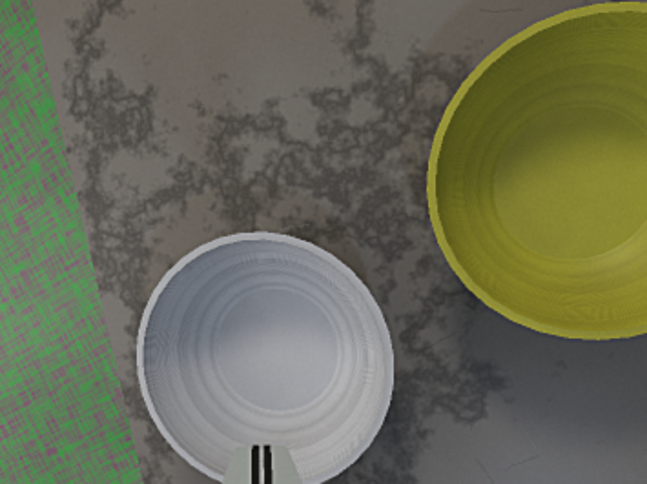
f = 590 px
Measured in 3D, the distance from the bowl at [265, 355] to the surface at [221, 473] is 2.3 inches.
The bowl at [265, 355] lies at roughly 10.7 inches from the camera.
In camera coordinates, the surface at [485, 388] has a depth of 10.4 inches.
